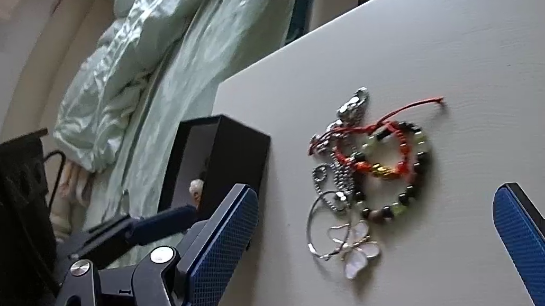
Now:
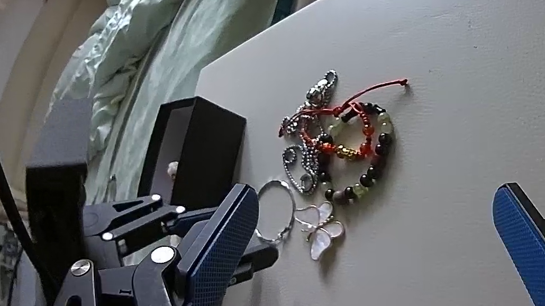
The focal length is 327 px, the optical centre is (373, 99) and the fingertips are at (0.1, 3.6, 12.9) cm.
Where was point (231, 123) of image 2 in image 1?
[256, 141]
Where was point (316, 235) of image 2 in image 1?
[352, 254]
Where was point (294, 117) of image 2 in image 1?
[325, 135]
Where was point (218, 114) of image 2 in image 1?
[242, 132]
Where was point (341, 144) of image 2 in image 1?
[376, 163]
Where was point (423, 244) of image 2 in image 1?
[462, 261]
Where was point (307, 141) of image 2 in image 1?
[340, 160]
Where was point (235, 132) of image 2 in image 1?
[260, 150]
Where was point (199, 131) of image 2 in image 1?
[224, 149]
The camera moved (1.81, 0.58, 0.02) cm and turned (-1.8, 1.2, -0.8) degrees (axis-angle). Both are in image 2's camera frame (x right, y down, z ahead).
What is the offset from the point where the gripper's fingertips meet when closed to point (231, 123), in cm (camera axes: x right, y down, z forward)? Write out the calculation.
Same point in image 1: (256, 141)
Lens distortion: too large to triangulate
Depth ≈ 28.9 cm
Right of the camera ≈ -13.5 cm
Down from the camera ≈ 2.3 cm
Offset = (right, down, depth) − fingertips = (-13.5, 2.3, 28.9) − (0.1, 3.6, 12.9) = (-13.6, -1.3, 16.0) cm
Between the fingers? no
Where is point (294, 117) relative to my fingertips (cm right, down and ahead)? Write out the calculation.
Same point in image 1: (325, 135)
Lens distortion: small
Without the rotation = (325, 135) rotated by (1.8, -1.2, 0.8) degrees = (318, 124)
Shift in x = 318 − 294 = 24 px
Pixels from centre = 318 − 373 = -55 px
Depth = (focal length × move right − pixels from centre × move ahead) / shift = (327 × 1.81 − (-55) × 0.02) / 24 = (591.87 − (-1.1)) / 24 = 592.97 / 24 = 24.7 cm
Right of the camera = (x − centre x) × depth / focal length = (294 − 373) × 24.7 / 327 = -6.0 cm
Down from the camera = (y − centre y) × depth / focal length = (117 − 99) × 24.7 / 327 = 1.4 cm
Offset = (right, down, depth) − fingertips = (-6.0, 1.4, 24.7) − (0.1, 3.6, 12.9) = (-6.1, -2.2, 11.8) cm
Between the fingers? no
